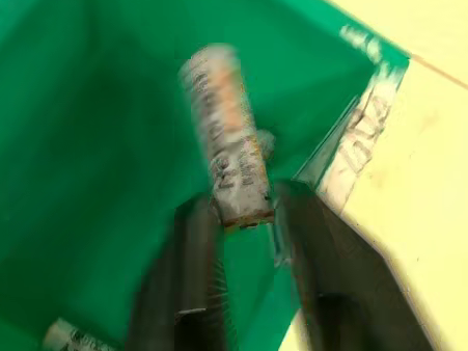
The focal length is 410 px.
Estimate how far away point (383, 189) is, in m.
0.233
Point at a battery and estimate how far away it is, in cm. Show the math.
Pixel: (226, 140)
Opposite edges: (200, 143), (256, 129)
Span in pixels = sqrt((256 - 200)**2 + (143 - 129)**2) = 58 px
Actual span ~ 1.5 cm
Depth = focal length * actual span / span in pixels = 410 * 1.5 / 58 = 10.6 cm
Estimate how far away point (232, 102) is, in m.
0.109
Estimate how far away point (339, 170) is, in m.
0.136
